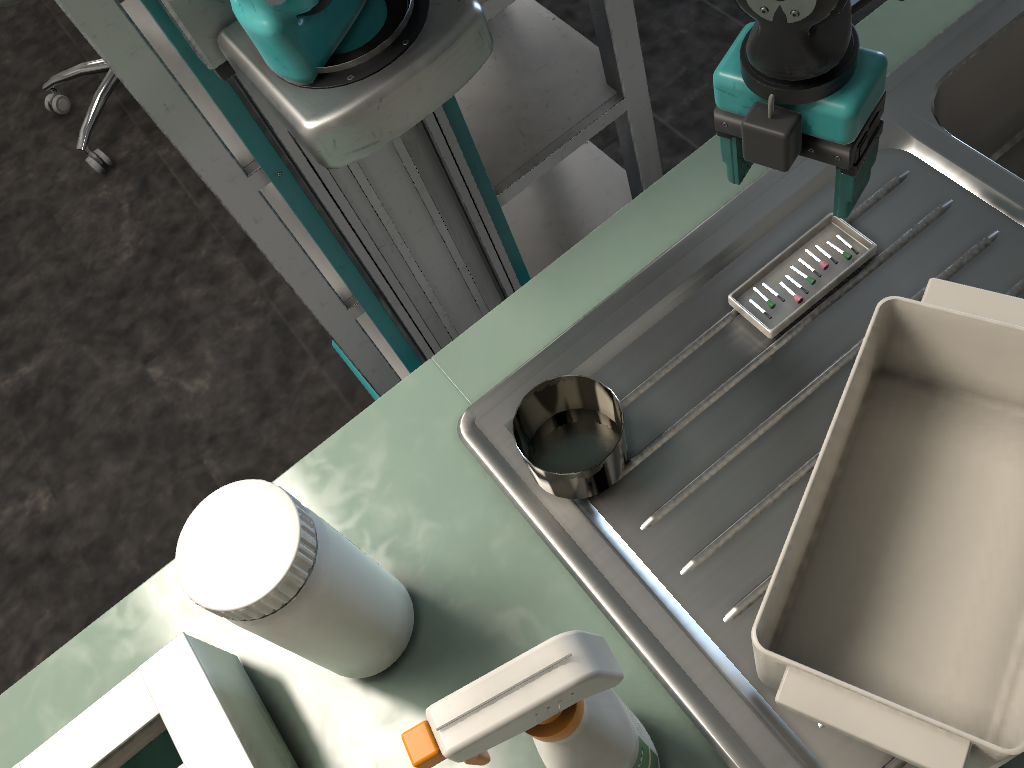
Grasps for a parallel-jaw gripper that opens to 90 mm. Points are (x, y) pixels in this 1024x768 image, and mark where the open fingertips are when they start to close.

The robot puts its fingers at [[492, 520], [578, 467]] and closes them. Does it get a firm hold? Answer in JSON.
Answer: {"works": false, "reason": "slips"}

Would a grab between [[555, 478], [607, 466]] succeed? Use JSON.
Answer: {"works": false, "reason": "too_narrow"}

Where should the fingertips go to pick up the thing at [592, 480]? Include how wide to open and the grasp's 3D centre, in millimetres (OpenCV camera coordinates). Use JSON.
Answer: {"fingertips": [[524, 483], [639, 461]], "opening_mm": 89, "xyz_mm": [52, 67, 718]}

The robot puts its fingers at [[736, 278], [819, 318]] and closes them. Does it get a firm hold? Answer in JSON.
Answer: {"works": true}

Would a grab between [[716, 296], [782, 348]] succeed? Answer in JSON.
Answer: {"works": false, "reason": "off_balance"}

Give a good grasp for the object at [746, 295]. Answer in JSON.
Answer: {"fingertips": [[769, 253], [835, 305]]}

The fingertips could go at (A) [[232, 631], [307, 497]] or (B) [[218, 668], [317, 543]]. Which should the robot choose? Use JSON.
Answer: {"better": "A", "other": "finger_hits_object"}

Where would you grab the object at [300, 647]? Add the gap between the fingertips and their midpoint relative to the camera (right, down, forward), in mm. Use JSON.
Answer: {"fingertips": [[218, 623], [304, 496]], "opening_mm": 90, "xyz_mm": [-153, 107, 583]}

